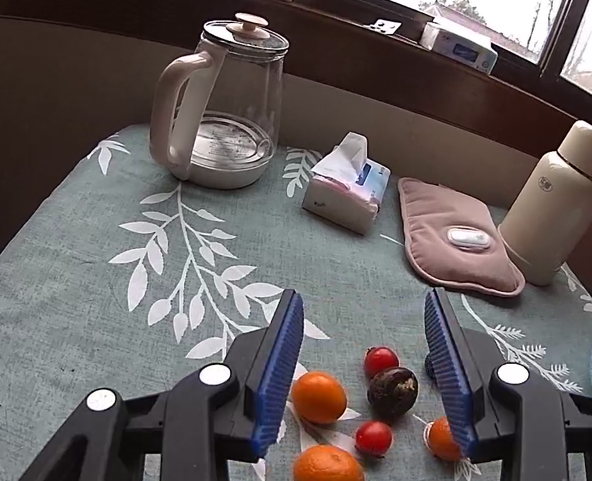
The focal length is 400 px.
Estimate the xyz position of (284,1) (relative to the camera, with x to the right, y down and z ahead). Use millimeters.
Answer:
(-33, -386, 562)

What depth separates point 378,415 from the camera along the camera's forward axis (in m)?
0.295

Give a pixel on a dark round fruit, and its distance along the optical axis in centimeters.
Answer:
[394, 391], 28.7 centimeters

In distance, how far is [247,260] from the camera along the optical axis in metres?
0.396

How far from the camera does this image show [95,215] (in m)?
0.367

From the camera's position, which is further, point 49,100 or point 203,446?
point 49,100

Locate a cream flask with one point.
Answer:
[557,202]

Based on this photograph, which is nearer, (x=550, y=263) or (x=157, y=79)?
(x=550, y=263)

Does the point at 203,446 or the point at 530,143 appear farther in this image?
the point at 530,143

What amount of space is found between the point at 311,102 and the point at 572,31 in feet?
2.031

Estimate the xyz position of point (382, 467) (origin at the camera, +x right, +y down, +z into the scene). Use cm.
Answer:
(5.6, 17.2, 25.6)

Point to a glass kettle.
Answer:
[222, 109]

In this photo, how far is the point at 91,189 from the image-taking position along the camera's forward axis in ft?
1.288

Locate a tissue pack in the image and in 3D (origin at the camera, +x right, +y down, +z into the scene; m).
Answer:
(344,192), at (0.059, -0.059, 0.478)

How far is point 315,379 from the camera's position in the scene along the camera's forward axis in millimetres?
274

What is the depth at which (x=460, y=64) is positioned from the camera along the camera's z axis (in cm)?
59.7

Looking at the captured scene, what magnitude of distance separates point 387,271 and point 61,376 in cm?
34.8

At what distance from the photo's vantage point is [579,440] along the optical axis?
59 millimetres

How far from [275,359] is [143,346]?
0.233 m

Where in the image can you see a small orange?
[440, 437]

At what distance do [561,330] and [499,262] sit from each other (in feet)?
0.439

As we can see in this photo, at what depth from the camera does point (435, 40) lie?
1.898ft
